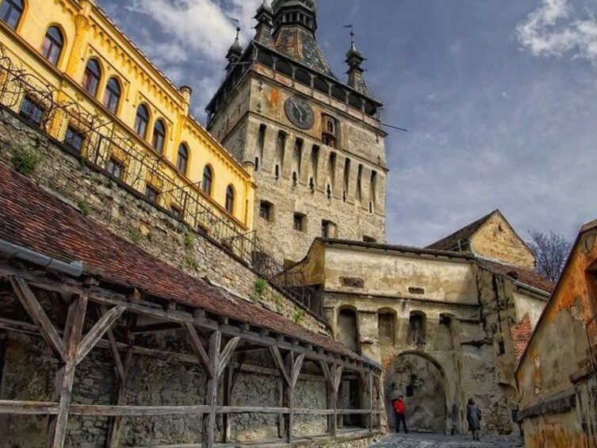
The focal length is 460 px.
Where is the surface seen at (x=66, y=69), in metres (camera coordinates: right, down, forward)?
(-7.56, -5.03, 14.90)

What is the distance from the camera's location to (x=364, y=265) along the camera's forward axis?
1999 cm

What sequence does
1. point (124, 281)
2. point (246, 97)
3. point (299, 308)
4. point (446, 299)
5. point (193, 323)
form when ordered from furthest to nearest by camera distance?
point (246, 97) > point (446, 299) > point (299, 308) > point (193, 323) > point (124, 281)

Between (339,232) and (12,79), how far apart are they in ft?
71.2

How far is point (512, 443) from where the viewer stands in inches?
561

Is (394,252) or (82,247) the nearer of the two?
(82,247)

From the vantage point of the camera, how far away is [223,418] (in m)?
10.8

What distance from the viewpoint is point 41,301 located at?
7.69 m

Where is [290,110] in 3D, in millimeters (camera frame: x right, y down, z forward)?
(-550, -7865, 31780)

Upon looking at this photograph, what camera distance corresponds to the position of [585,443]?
19.5ft

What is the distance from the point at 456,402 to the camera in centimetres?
1857

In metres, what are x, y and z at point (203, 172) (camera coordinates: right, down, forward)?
(-4.32, -2.34, 20.79)

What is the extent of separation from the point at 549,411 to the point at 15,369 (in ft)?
28.2

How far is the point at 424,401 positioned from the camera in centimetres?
2433

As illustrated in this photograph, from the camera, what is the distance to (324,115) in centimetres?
3372

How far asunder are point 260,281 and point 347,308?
5540mm

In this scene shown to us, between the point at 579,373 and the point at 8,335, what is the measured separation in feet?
27.2

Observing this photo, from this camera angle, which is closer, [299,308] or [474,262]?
[299,308]

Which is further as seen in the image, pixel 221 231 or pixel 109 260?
pixel 221 231

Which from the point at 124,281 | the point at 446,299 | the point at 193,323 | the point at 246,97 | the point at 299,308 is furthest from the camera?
the point at 246,97

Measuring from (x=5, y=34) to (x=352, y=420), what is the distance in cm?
1710

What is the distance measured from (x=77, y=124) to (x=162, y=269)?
8.37m

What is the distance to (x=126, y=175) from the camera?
1585 centimetres
